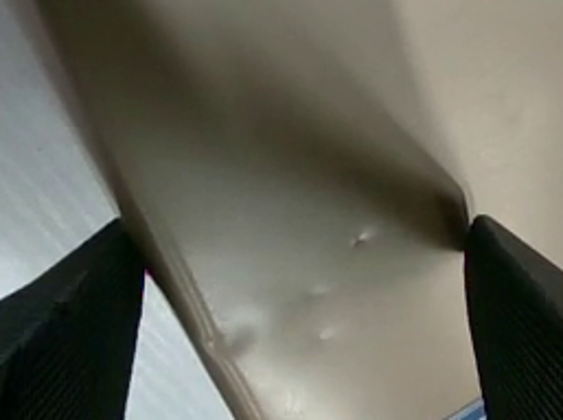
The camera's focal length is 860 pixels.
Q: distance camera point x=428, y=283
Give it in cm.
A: 15.4 centimeters
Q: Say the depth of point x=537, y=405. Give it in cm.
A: 10.2 centimeters
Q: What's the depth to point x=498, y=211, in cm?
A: 15.1 centimeters
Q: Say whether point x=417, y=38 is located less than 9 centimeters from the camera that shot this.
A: nope
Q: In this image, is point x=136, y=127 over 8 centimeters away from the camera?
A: yep
